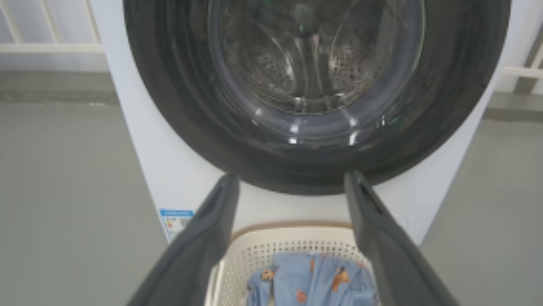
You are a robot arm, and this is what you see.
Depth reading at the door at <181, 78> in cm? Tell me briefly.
Looks like 37.3 cm.
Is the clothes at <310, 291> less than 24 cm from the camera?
No
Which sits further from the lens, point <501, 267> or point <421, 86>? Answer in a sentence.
Point <501, 267>, it's more distant.
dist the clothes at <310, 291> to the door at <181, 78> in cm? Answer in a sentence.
My estimate is 39.1 cm.
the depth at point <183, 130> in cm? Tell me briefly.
Roughly 41.1 cm from the viewpoint.
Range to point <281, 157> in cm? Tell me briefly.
43.2 cm.
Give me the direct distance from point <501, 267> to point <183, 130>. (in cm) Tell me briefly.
~73.4 cm
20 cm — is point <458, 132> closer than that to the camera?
No
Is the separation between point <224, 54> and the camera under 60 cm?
Yes
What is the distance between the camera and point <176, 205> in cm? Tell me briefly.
54.0 cm.
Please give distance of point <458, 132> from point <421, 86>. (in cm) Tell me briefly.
approx 14.0 cm
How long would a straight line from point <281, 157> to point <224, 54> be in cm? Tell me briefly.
Estimated: 17.9 cm.
